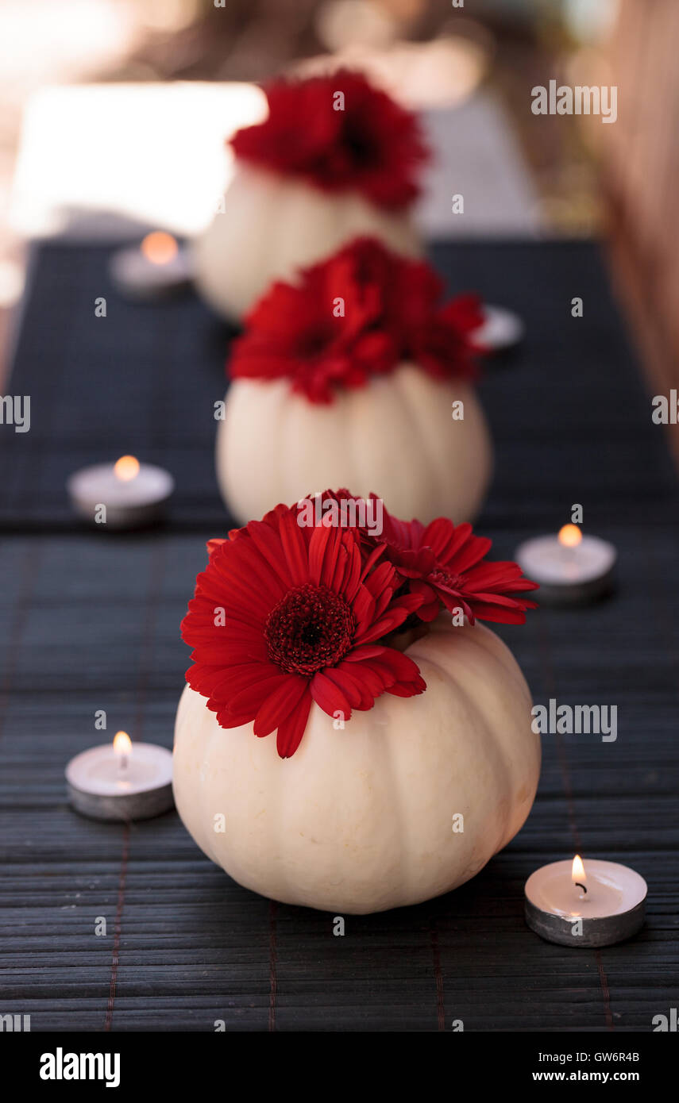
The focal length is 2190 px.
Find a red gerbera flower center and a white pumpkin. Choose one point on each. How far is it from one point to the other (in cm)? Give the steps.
Red gerbera flower center: at (309, 630), depth ≈ 68.5 cm
White pumpkin: at (370, 784), depth ≈ 67.7 cm
Difference in the image plane ≈ 5.1 cm
Depth difference = 68.5 − 67.7 = 0.8 cm
Distance = √(difference in the image plane² + depth difference²) = √(5.1² + 0.8²) = 5.2 cm
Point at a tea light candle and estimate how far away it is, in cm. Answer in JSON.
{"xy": [585, 902], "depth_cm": 71.1}
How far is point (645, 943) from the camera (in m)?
0.706
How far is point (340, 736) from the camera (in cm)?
67.9
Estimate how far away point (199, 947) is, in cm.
70.7
